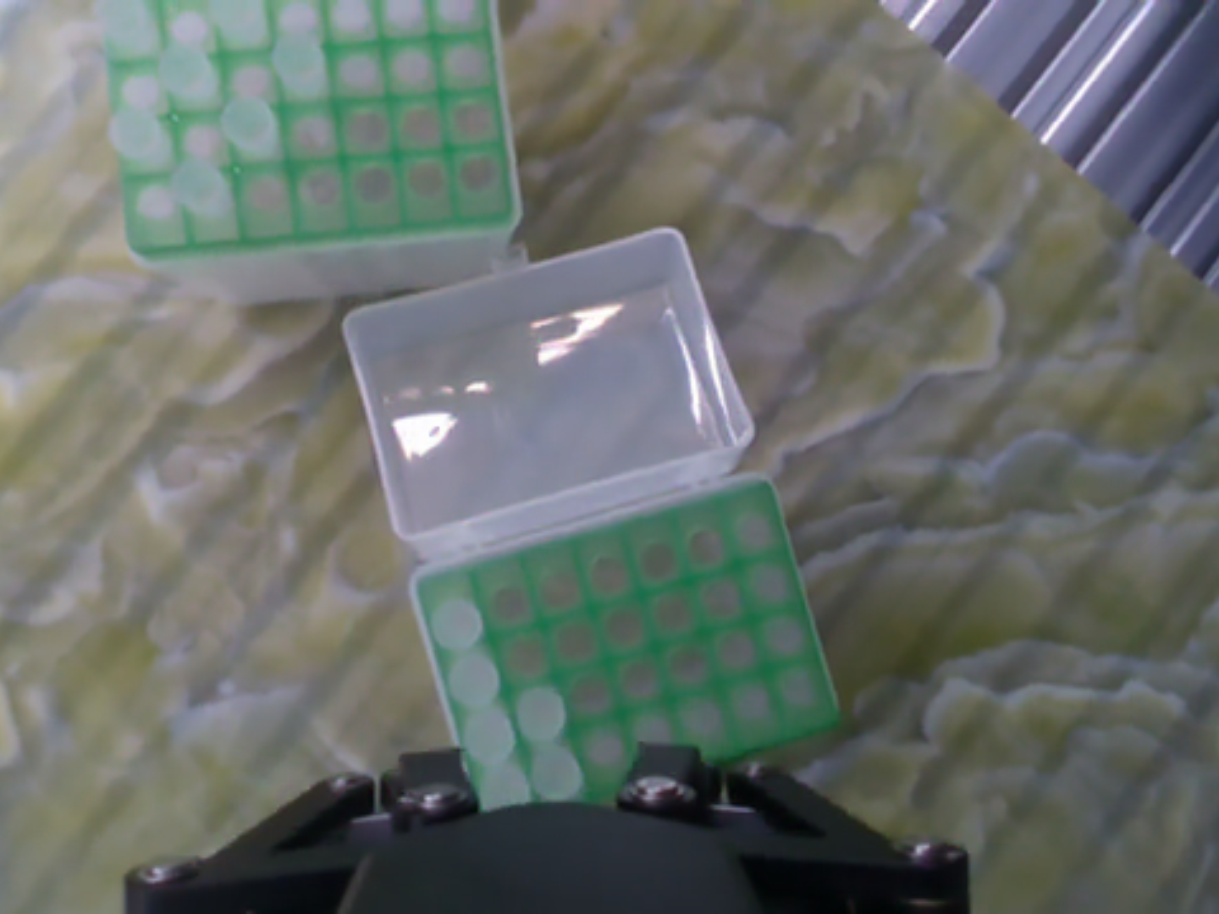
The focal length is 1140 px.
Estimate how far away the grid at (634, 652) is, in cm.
36.9
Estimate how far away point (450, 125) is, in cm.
36.6
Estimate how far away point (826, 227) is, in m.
0.51
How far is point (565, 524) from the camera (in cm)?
38.4
